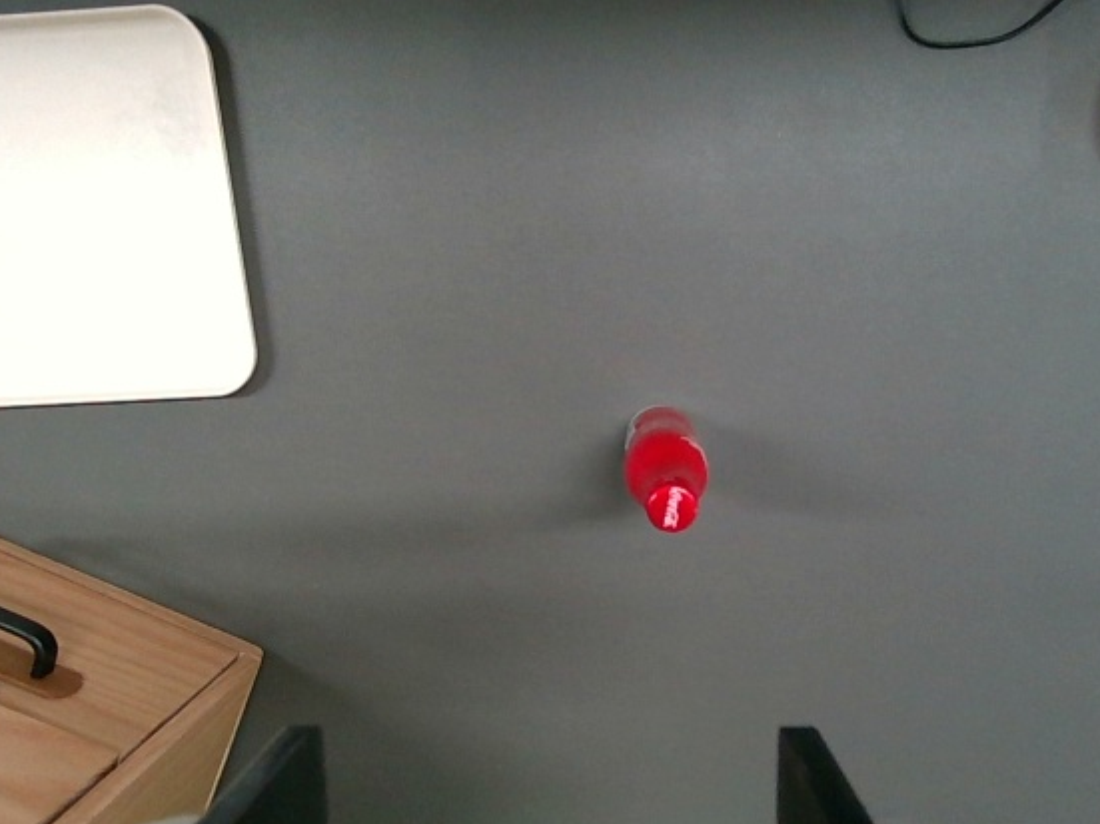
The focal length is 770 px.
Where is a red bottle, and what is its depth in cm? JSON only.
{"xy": [665, 473], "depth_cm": 43.0}
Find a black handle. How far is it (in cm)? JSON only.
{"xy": [46, 641], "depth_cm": 51.0}
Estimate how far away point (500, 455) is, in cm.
60.1
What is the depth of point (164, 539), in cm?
62.9
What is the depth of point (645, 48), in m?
0.527
